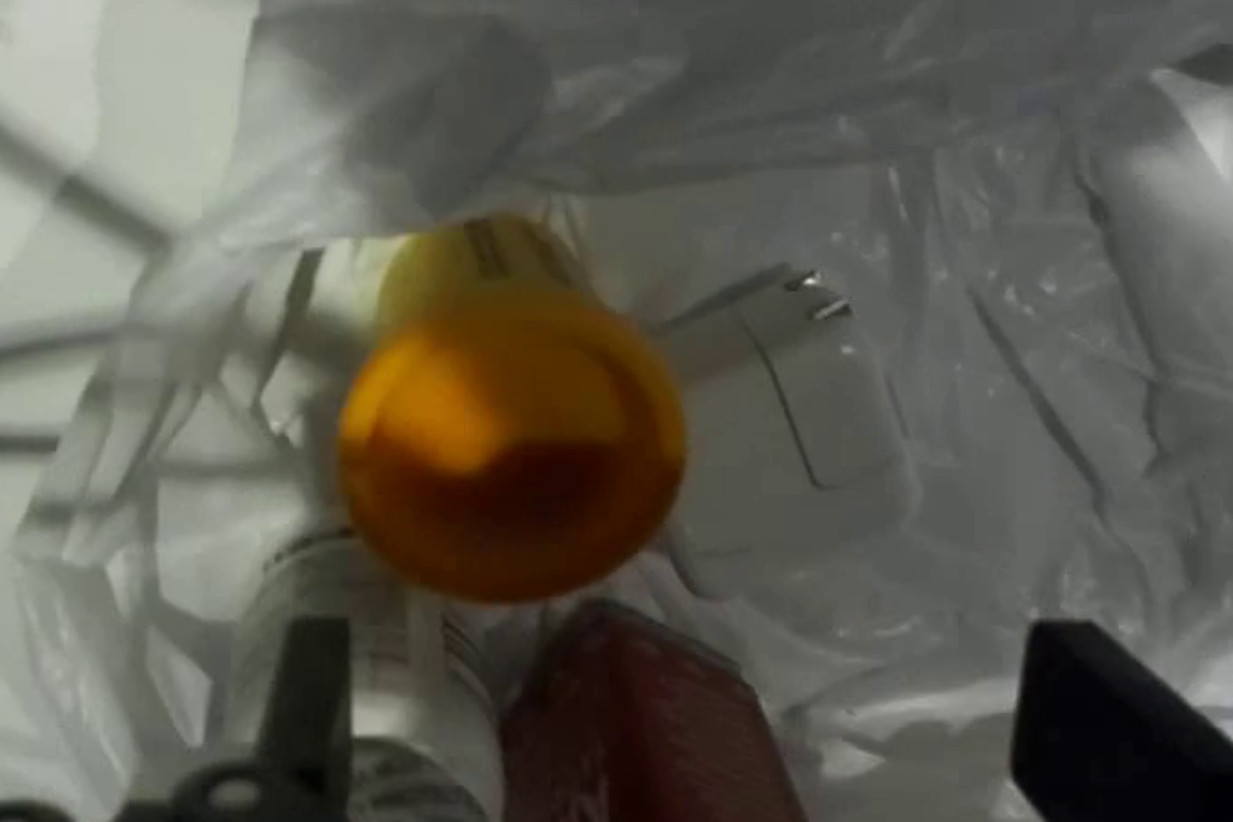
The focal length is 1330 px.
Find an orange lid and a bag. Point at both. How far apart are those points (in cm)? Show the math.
Orange lid: pixel (511, 422), depth ≈ 19.2 cm
Bag: pixel (1206, 10), depth ≈ 17.3 cm
Difference in the image plane ≈ 10.3 cm
Depth difference = 19.2 - 17.3 = 1.9 cm
Total distance = √(difference in the image plane² + depth difference²) = √(10.3² + 1.9²) = 10.5 cm
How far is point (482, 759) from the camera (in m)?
0.208
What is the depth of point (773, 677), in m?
0.282
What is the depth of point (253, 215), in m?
0.179
